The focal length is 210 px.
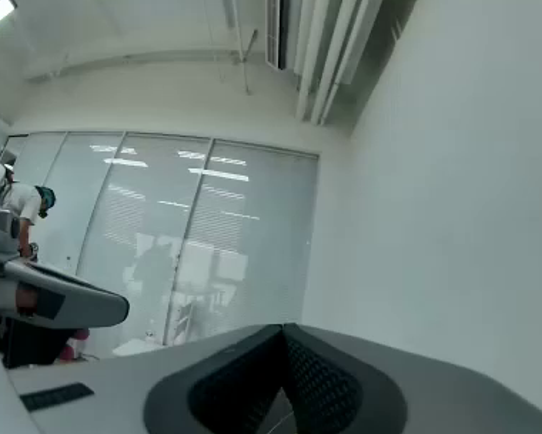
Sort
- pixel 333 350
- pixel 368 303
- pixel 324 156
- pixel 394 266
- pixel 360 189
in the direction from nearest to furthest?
1. pixel 333 350
2. pixel 394 266
3. pixel 368 303
4. pixel 360 189
5. pixel 324 156

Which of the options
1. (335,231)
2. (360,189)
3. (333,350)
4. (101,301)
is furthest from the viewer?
(335,231)

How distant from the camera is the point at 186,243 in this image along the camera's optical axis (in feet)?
5.90

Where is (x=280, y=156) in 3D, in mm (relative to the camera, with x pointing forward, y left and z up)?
(2034, -86, 587)

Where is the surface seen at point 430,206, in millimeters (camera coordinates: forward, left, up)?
(695, -602, 42)

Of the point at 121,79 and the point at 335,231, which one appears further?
the point at 121,79

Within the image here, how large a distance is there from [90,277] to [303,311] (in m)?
1.98

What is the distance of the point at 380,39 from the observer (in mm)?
1353

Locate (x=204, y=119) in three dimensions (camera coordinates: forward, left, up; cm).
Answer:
(211.9, 70.6, 102.4)

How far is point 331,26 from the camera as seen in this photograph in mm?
1211

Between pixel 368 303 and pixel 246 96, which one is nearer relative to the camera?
pixel 368 303

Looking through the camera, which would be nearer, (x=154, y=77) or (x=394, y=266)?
(x=394, y=266)

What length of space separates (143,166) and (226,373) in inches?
94.82

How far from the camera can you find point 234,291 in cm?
168.6

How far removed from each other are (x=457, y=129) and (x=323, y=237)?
4.231 ft

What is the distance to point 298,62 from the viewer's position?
5.154 feet

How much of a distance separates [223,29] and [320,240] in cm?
243.3

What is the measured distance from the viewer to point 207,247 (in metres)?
1.79

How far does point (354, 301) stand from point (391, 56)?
5.540ft

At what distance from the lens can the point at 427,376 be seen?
48 millimetres

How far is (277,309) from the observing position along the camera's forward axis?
1638mm

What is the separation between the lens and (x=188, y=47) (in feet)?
6.60

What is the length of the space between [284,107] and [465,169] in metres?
1.98
